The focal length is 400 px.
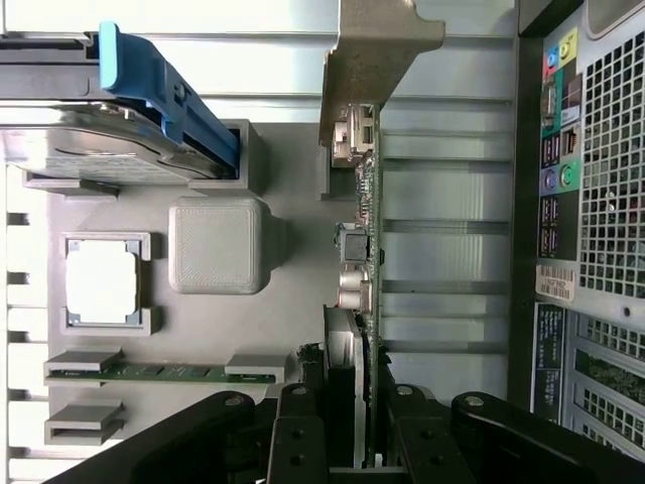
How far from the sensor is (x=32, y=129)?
0.12m

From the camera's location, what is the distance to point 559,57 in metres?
0.22

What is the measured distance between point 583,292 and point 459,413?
0.455 ft

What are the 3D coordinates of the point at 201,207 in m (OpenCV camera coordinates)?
(-0.035, -0.012, 0.115)

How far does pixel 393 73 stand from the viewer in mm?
106

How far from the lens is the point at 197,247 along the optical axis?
11.5 centimetres

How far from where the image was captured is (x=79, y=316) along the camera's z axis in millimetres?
246

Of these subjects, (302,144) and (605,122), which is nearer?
(605,122)

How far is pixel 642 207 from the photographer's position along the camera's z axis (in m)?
0.16

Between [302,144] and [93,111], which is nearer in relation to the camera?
[93,111]

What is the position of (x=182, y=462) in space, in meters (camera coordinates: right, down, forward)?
(-0.030, 0.047, 0.086)

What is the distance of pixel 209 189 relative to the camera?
0.22m

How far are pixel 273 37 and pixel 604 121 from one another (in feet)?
0.64

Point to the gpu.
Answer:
[372,192]

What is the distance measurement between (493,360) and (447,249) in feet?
0.26

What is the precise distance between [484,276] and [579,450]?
0.608ft

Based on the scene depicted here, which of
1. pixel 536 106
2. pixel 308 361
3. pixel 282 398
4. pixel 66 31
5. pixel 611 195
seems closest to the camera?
pixel 282 398

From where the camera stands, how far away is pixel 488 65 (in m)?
0.25
